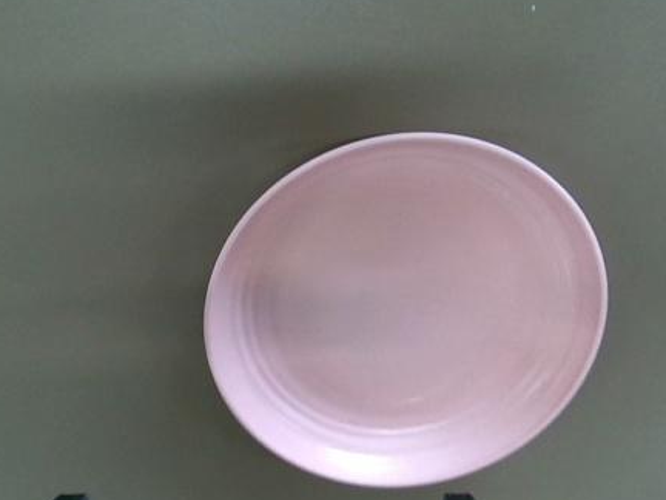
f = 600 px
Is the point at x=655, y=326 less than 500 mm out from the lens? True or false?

True.

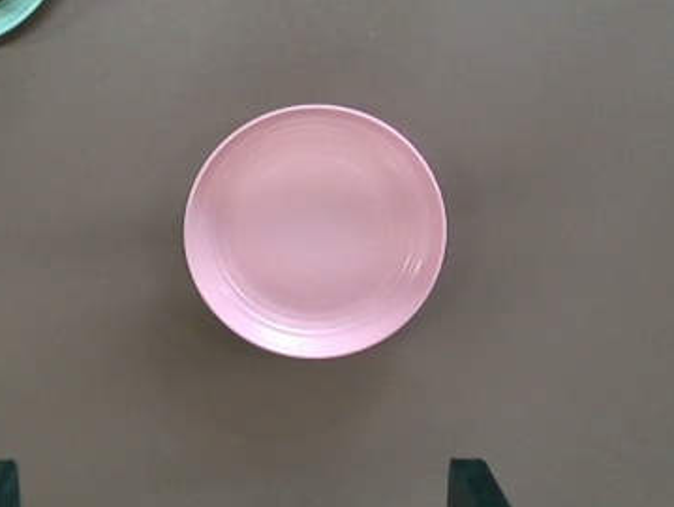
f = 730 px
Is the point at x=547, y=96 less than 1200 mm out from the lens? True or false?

True.

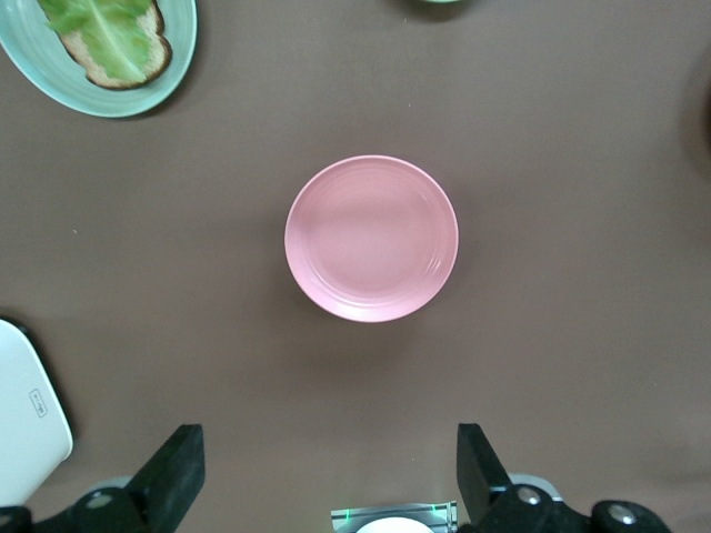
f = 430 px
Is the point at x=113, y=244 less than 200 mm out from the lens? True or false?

False.

